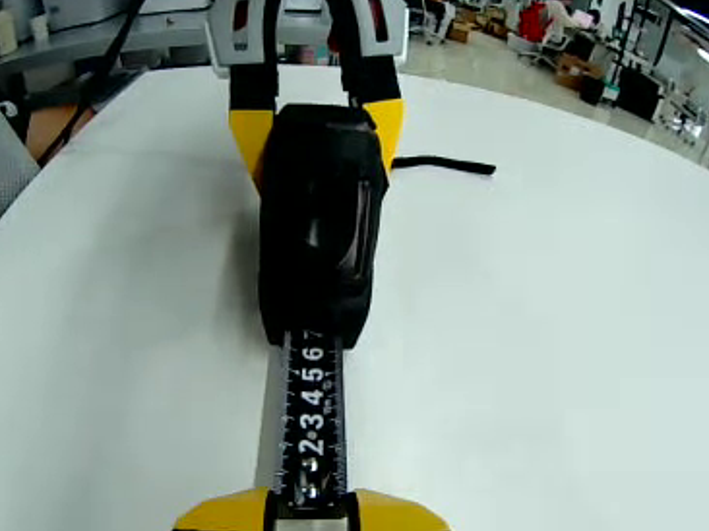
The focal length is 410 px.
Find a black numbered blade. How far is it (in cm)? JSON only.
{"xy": [312, 479], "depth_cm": 12.0}
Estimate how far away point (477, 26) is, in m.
4.025
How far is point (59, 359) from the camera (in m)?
0.162
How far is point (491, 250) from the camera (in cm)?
23.3
